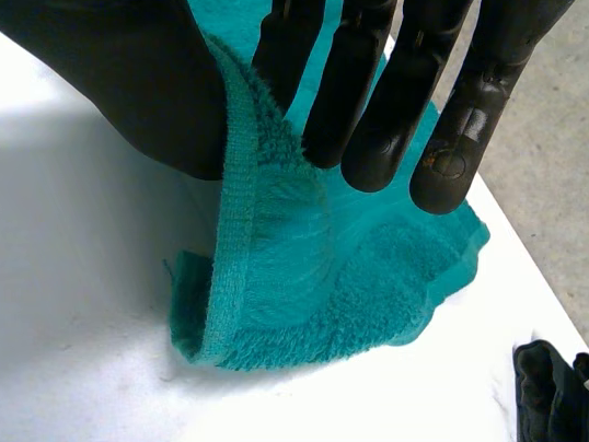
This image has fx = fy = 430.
Please tell me the depth of the surface at 158,252 as seen from the camera. Measure in millimetres.
=> 145 millimeters from the camera.
what is distance of the surface at 178,317 to the camera
Measure in millimetres.
=> Looks like 136 millimeters.
Which is at a greater distance from the camera, the surface at 19,113 or the surface at 518,224?
=> That would be the surface at 518,224.
How much distance lies between the surface at 159,324 and the surface at 178,317, point to point? Measure in millimetres.
=> I'd say 6 millimeters.
